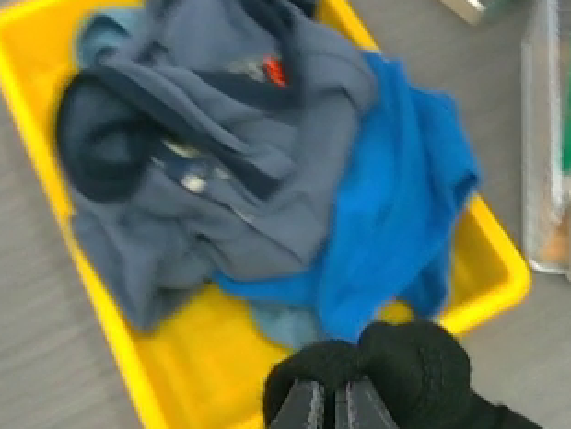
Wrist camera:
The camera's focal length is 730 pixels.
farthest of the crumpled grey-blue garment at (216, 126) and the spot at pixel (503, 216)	The spot at pixel (503, 216)
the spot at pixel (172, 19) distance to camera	476 millimeters
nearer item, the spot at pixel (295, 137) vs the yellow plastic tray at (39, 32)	The spot at pixel (295, 137)
